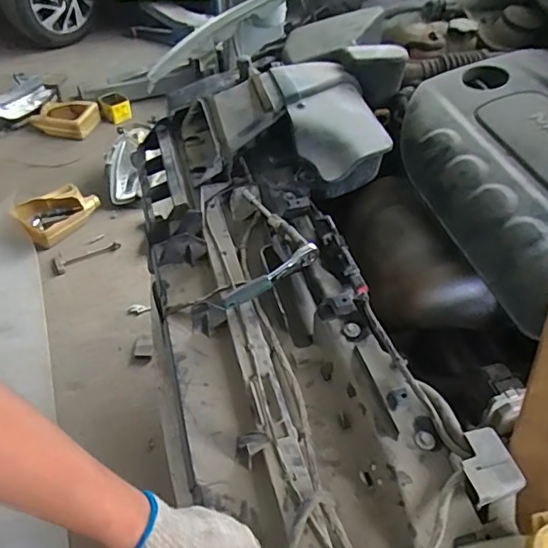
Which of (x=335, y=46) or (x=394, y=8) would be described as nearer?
(x=335, y=46)

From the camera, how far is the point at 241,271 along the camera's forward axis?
70.0 centimetres

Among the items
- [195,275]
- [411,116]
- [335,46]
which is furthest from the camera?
[335,46]

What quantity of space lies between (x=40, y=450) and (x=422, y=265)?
0.630 meters

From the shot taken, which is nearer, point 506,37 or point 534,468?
point 534,468

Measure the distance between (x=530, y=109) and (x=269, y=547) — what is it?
0.778 metres

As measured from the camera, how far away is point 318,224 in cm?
72.0

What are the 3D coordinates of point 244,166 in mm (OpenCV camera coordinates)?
(-49, -178, 838)

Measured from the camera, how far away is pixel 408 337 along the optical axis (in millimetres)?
914

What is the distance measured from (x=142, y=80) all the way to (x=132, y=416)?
178.8 centimetres

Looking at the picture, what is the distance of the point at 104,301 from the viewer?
174.6 centimetres

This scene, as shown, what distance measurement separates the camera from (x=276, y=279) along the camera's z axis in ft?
2.153

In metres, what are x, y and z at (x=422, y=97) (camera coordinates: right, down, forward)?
(0.273, -0.324, 0.948)

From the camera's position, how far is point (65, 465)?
346 mm

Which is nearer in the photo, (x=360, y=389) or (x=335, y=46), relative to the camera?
(x=360, y=389)

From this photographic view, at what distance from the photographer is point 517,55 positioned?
98.2 centimetres

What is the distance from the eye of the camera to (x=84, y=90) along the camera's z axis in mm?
2490

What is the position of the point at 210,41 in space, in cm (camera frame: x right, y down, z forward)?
(-12.9, -46.5, 101.6)

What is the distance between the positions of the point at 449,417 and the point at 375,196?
1.832 ft

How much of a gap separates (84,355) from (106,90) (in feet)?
4.941

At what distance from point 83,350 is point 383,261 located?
1118 millimetres

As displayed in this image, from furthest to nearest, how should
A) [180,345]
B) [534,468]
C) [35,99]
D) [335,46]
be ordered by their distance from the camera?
[35,99]
[335,46]
[180,345]
[534,468]

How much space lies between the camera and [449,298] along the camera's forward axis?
0.778 m
